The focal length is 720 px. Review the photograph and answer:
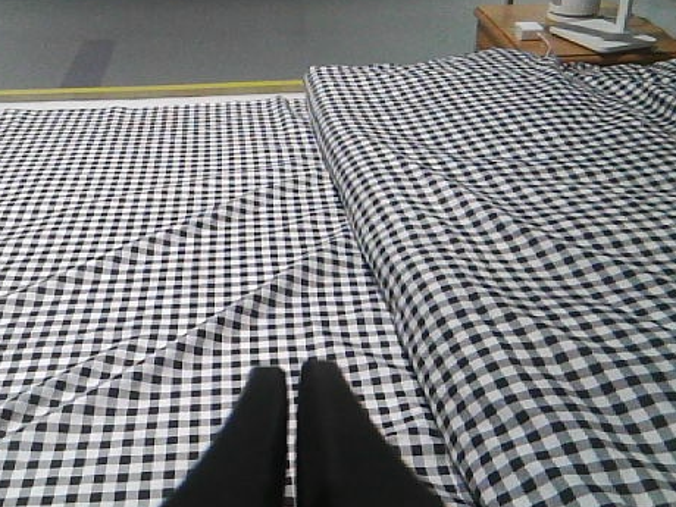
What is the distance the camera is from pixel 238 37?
370.1cm

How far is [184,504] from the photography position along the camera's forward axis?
76 mm

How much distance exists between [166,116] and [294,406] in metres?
1.385

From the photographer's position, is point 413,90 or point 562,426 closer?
point 562,426

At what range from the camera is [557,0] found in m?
1.945

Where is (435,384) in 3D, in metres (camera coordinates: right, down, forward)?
(0.093, 0.125, 0.704)

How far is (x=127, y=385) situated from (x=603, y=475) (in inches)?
18.01

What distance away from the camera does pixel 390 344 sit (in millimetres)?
820

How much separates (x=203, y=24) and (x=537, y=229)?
11.153 ft

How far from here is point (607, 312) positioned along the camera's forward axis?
725 mm

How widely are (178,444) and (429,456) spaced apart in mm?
236

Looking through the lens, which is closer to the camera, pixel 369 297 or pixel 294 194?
pixel 369 297

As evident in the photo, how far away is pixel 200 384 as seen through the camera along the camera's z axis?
2.504 feet

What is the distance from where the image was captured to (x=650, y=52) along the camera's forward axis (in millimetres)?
1736

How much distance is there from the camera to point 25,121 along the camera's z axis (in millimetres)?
1384

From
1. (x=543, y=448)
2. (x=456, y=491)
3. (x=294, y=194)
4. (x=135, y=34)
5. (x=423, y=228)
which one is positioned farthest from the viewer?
(x=135, y=34)

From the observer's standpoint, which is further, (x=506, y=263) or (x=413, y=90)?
(x=413, y=90)

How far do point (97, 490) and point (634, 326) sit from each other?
1.670 feet

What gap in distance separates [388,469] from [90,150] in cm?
127.9

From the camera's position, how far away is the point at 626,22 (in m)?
1.798

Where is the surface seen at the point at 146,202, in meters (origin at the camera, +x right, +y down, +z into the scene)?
(-0.295, -0.079, 1.102)

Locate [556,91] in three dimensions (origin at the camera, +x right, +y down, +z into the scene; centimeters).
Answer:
(36.1, -26.9, 122.8)

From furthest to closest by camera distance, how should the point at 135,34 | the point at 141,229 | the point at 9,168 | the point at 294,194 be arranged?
the point at 135,34 > the point at 9,168 > the point at 294,194 > the point at 141,229
